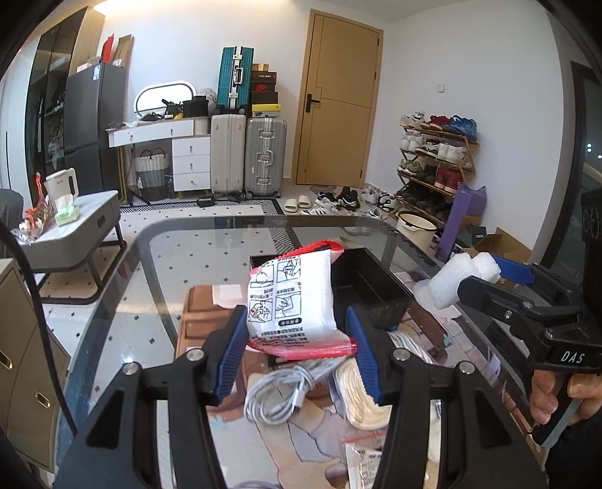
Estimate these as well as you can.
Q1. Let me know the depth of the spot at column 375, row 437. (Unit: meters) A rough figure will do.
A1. 0.16 m.

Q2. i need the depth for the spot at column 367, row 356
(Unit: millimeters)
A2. 82 mm.

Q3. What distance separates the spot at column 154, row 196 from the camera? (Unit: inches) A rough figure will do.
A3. 71 in.

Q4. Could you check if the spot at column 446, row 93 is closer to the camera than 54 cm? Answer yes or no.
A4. No.

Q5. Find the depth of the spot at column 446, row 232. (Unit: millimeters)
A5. 1380 mm.

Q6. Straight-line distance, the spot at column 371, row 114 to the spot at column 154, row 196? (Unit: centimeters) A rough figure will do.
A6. 255 cm.

